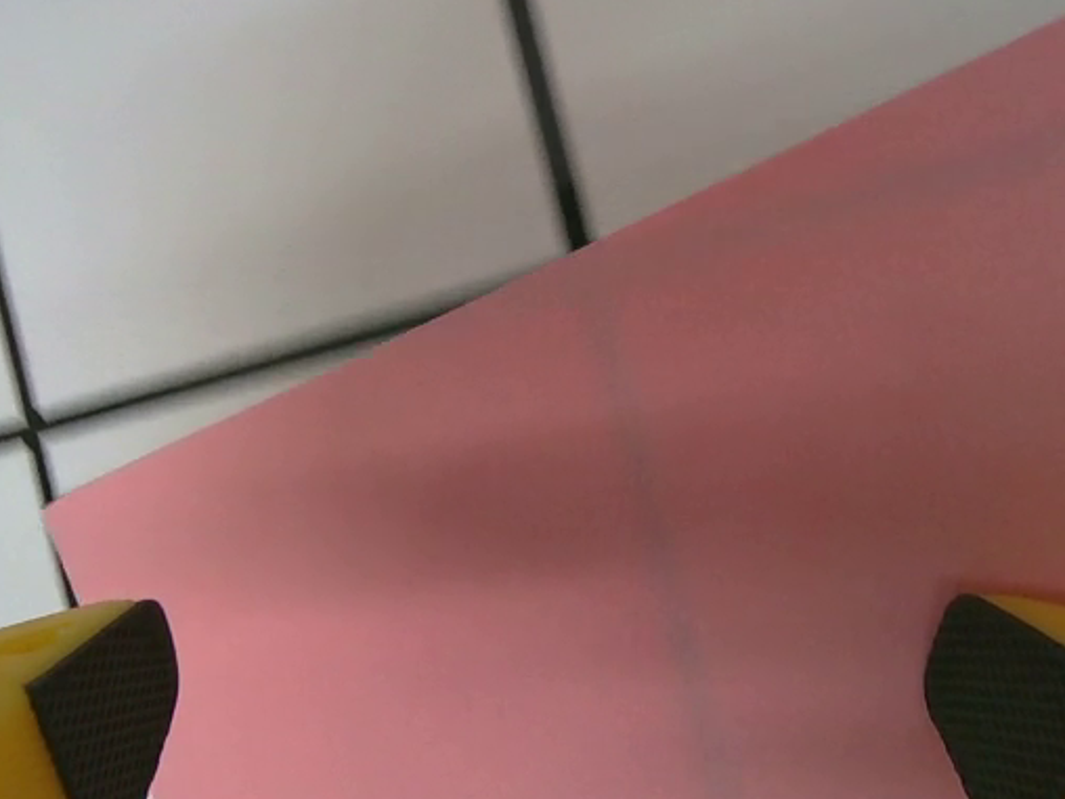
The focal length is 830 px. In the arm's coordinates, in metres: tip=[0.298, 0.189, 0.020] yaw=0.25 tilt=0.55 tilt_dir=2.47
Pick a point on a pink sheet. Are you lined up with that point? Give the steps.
Pink sheet: pixel (604, 554)
Where the gripper would land: (593, 601)
Offset right in the image ≈ 0.001 m
Offset up in the image ≈ 0.006 m
Image right, in the arm's axes = (cos(yaw), sin(yaw)) = (cos(0.25), sin(0.25)) = (0.969, 0.247)
Image up, in the arm's axes = (-sin(yaw), cos(yaw)) = (-0.247, 0.969)
Move = offset right · image right + offset up · image up = 0.001 · (0.969, 0.247) + 0.006 · (-0.247, 0.969) = (-0.001, 0.006) m
Target = tip + move = (0.298, 0.189) + (-0.001, 0.006) = (0.297, 0.195) m
Distance to move = √((-0.001)² + 0.006²) = 0.006 m
Lined up (within 0.02 m)? 0.006 < 0.02, so yes
